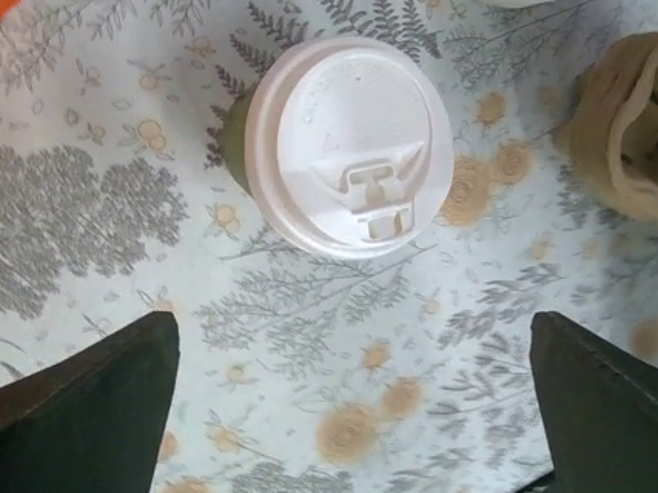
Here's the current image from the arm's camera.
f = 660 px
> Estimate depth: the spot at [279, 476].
It's about 0.416 meters away.
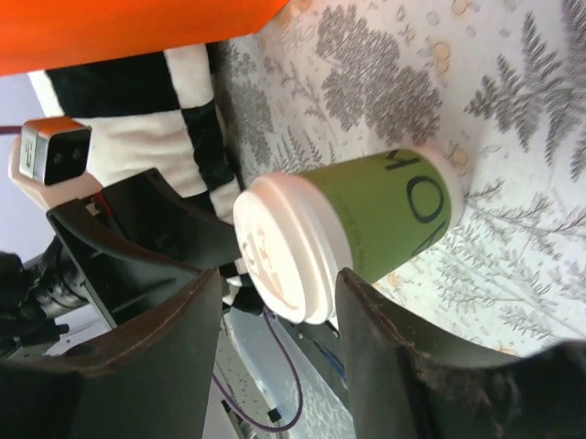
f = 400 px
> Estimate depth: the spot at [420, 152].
It's about 0.250 meters away.
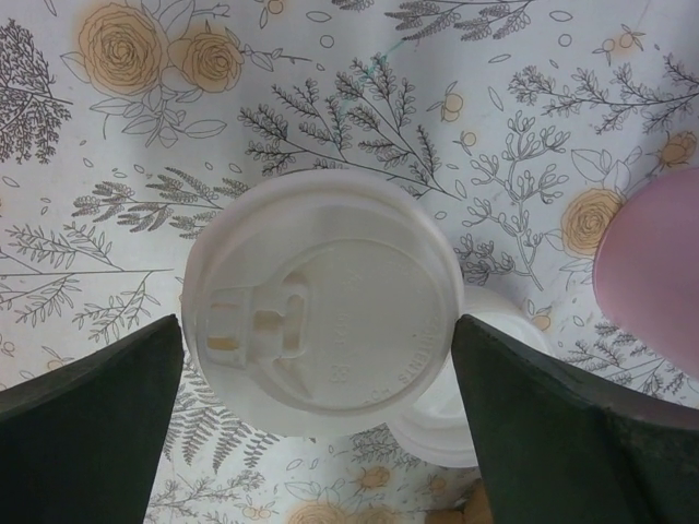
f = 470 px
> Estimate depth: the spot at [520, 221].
It's about 0.267 meters away.
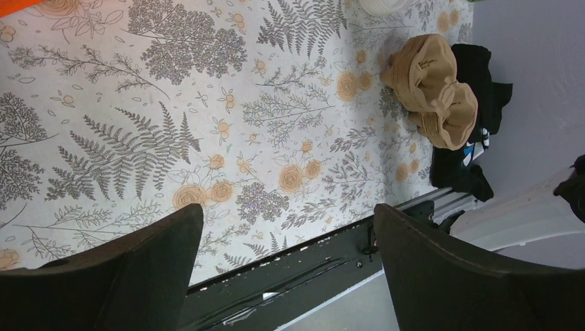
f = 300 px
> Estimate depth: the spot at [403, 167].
It's about 0.586 meters away.
